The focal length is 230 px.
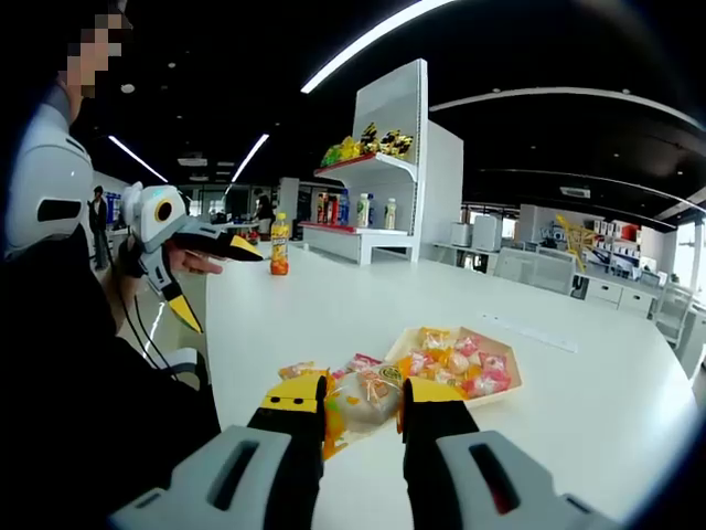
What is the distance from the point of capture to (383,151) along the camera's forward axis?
1.058 metres

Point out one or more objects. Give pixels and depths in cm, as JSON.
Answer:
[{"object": "orange bottle", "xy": [280, 245], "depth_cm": 76.7}, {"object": "white table", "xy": [331, 304], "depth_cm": 57.0}]

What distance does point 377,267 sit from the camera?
1054 mm

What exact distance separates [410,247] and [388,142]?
57.7 cm

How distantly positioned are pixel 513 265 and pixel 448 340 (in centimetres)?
89.5

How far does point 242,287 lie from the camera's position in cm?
61.7

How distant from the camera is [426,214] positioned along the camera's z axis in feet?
9.513

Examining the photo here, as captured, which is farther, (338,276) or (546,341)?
(338,276)

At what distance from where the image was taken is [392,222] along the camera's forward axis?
1249 mm

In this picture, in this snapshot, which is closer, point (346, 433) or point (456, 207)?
point (346, 433)

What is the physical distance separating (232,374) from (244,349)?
7.0 cm

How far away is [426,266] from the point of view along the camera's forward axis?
1.172m

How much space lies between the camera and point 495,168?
4.471 meters

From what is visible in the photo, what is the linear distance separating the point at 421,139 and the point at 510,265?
2.725ft

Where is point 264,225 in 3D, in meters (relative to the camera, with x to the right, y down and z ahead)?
(-2.420, -0.988, 5.280)

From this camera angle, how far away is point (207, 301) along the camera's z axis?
481mm

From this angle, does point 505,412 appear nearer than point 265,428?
No

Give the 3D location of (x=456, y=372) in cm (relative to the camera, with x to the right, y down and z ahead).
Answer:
(12.8, 14.7, 27.9)
